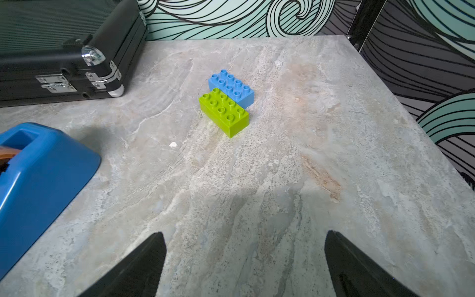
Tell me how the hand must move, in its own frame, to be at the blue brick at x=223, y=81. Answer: 27mm left, 60mm up and 196mm forward
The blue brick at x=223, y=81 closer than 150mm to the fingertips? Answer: no
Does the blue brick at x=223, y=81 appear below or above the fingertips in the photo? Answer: above
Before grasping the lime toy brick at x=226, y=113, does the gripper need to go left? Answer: yes
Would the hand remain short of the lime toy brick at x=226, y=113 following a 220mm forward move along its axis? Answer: no
